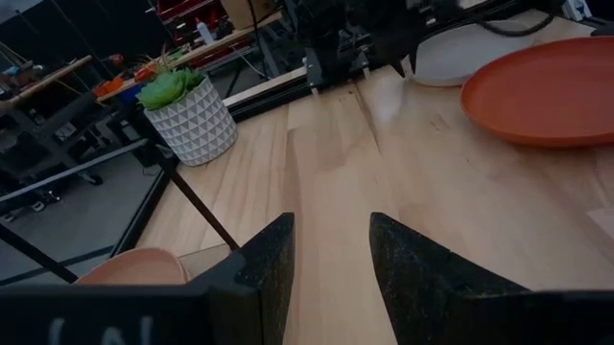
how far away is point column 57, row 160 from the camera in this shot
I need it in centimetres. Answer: 325.9 centimetres
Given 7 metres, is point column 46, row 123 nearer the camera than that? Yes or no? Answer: yes
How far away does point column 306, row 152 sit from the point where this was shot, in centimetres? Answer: 48.3 centimetres
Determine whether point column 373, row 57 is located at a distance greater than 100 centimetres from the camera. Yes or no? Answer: no
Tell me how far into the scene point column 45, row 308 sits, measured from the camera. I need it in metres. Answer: 0.034 metres
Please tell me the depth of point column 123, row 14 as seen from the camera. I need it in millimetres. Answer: 3453 millimetres
